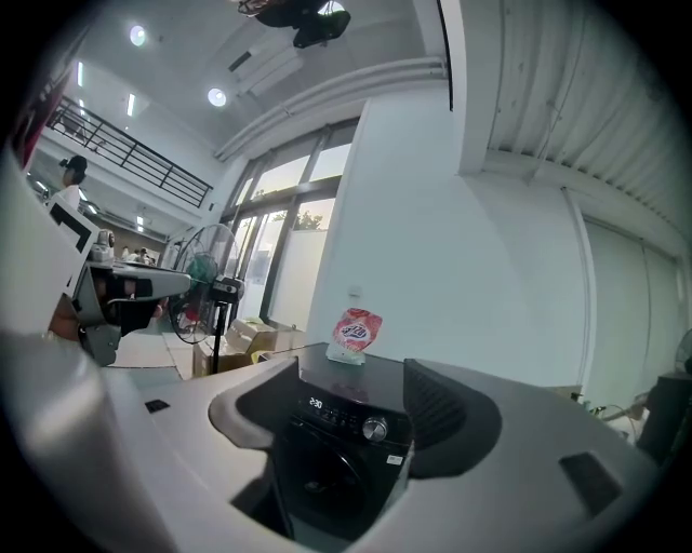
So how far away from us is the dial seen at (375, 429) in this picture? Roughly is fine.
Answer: The dial seen at (375, 429) sits about 33 cm away.
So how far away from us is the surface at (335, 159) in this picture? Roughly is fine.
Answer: The surface at (335, 159) sits about 241 cm away.
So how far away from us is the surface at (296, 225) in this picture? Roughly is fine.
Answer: The surface at (296, 225) sits about 230 cm away.
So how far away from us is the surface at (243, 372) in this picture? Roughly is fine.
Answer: The surface at (243, 372) sits about 6 cm away.
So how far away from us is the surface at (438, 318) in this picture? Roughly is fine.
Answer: The surface at (438, 318) sits about 105 cm away.
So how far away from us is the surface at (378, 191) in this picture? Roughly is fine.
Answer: The surface at (378, 191) sits about 147 cm away.
